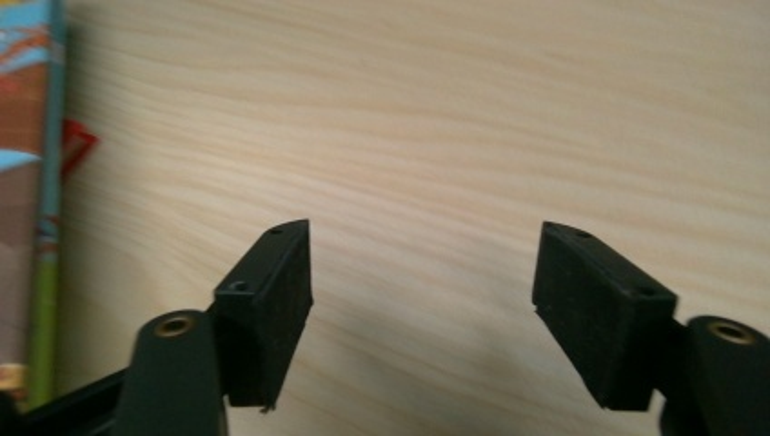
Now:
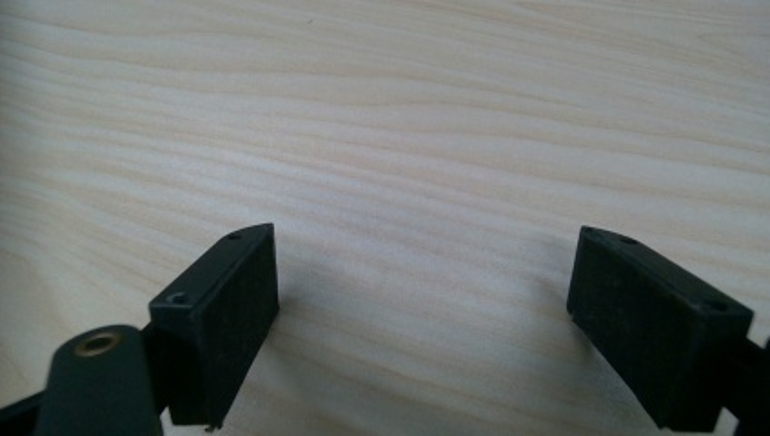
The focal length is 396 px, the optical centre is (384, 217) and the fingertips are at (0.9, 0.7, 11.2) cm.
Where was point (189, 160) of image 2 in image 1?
[265, 181]
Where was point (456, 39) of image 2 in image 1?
[488, 82]
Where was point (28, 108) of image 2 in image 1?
[134, 132]
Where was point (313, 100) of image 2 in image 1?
[366, 133]
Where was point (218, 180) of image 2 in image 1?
[288, 199]
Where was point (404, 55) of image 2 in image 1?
[443, 95]
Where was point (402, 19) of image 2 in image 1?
[442, 63]
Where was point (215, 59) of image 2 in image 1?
[284, 93]
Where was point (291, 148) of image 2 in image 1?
[347, 174]
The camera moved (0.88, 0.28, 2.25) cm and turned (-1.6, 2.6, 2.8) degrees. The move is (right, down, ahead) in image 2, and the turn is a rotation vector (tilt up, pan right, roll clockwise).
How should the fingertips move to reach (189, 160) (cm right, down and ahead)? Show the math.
Match in image 1: (265, 181)
Lens distortion: small
Without the rotation = (265, 181) rotated by (1.6, -2.6, -2.8) degrees = (243, 176)
Disparity in x = 243 - 189 = 54 px
Pixels from centre = 243 - 384 = -141 px
Depth = (focal length · move right - pixels from centre · move ahead) / disparity = (396 · 0.88 - (-141) · 2.25) / 54 = (348.48 - (-317.25)) / 54 = 665.73 / 54 = 12.3 cm
Right of the camera = (x - centre x) · depth / focal length = (189 - 384) · 12.3 / 396 = -6.1 cm
Down from the camera = (y - centre y) · depth / focal length = (160 - 217) · 12.3 / 396 = -1.8 cm
Offset = (right, down, depth) - fingertips = (-6.1, -1.8, 12.3) - (0.9, 0.7, 11.2) = (-7.0, -2.5, 1.1) cm
Would closing now pinch that exact spot? no
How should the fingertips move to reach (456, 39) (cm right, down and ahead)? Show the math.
Match in image 1: (488, 82)
Lens distortion: small
Without the rotation = (488, 82) rotated by (1.6, -2.6, -2.8) degrees = (463, 67)
Disparity in y = 67 - 39 = 28 px
Pixels from centre = 67 - 217 = -150 px
Depth = (focal length · move down - pixels from centre · move ahead) / disparity = (396 · 0.28 - (-150) · 2.25) / 28 = (110.88 - (-337.5)) / 28 = 448.38 / 28 = 16.0 cm
Right of the camera = (x - centre x) · depth / focal length = (456 - 384) · 16.0 / 396 = 2.9 cm
Down from the camera = (y - centre y) · depth / focal length = (39 - 217) · 16.0 / 396 = -7.2 cm
Offset = (right, down, depth) - fingertips = (2.9, -7.2, 16.0) - (0.9, 0.7, 11.2) = (2.0, -7.9, 4.8) cm
Would closing now pinch that exact spot? no
